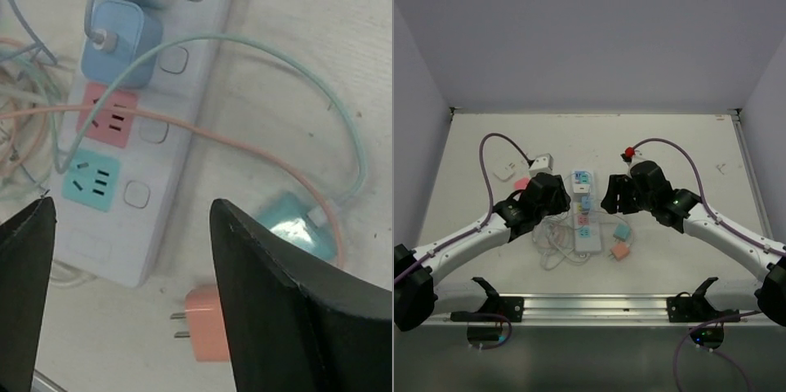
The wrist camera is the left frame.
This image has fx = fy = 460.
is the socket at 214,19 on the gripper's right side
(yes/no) yes
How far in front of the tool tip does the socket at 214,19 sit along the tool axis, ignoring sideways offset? 14.5 cm
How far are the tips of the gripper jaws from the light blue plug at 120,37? 11.1 cm
